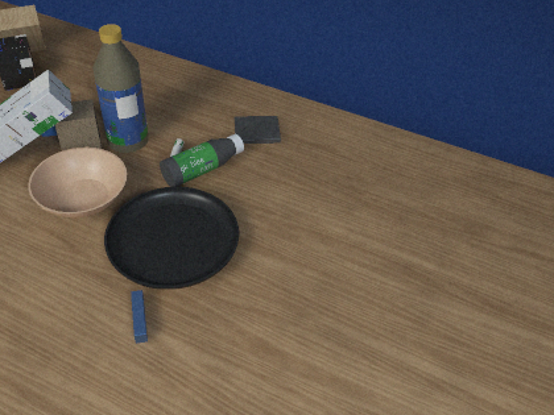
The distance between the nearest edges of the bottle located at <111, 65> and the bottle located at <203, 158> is 7.5 cm.
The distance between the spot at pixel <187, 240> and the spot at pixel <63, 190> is 21.2 cm.
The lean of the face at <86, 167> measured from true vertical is 44°.
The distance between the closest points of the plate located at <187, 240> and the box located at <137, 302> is 0.6 cm.
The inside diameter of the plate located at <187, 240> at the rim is 17.4 cm.
